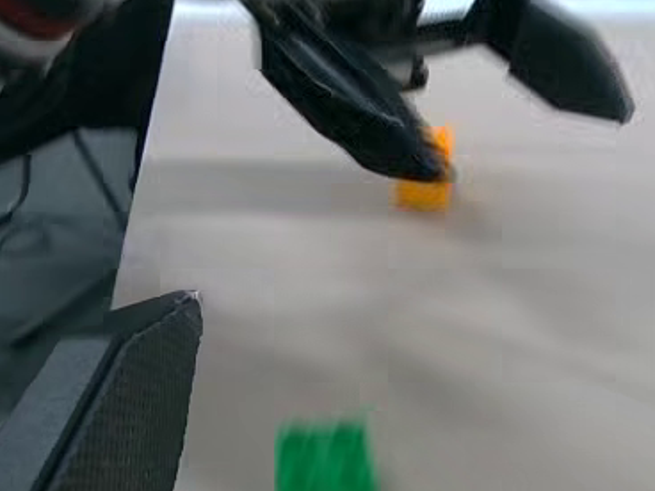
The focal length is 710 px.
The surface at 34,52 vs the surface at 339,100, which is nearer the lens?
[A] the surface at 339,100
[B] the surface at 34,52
[A]

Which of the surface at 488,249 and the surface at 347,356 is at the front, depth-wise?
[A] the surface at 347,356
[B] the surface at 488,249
[A]

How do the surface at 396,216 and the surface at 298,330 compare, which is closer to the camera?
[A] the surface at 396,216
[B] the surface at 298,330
[B]

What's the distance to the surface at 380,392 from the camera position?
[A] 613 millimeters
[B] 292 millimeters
[B]

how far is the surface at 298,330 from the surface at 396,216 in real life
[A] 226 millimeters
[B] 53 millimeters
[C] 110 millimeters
[C]

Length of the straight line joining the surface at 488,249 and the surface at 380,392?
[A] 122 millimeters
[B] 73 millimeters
[A]

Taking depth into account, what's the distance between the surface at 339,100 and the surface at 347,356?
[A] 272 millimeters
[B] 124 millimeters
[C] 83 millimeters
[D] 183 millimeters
[B]

